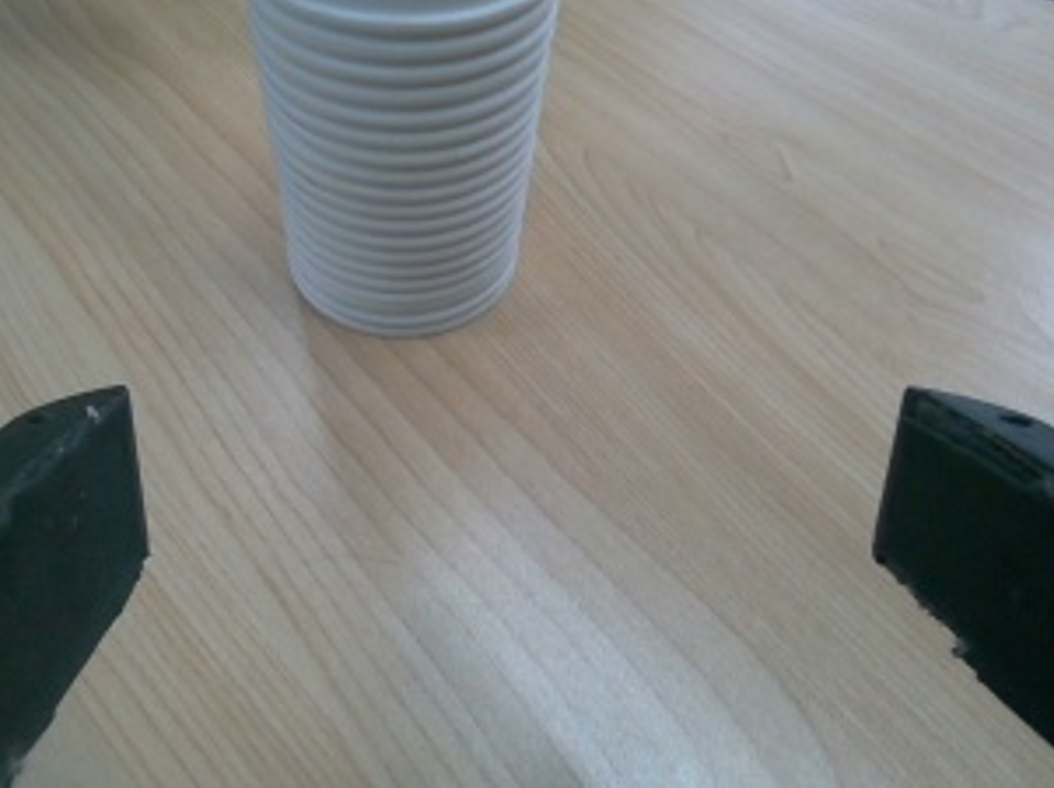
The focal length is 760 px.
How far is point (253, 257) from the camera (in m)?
0.245
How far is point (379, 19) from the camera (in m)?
0.149
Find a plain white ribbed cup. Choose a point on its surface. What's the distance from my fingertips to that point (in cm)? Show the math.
Where the fingertips would meet: pixel (500, 411), depth ≈ 11.2 cm
Plain white ribbed cup: pixel (400, 33), depth ≈ 15.1 cm
Forward = object depth - fingertip depth = 15.1 - 11.2 = 3.9 cm
Right of the fingertips ≈ -1.7 cm
Down from the fingertips ≈ -7.3 cm
Straight-line distance = √(forward² + right² + down²) = √(3.9² + (-1.7)² + (-7.3)²) = 8.4 cm
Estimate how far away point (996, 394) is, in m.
0.221
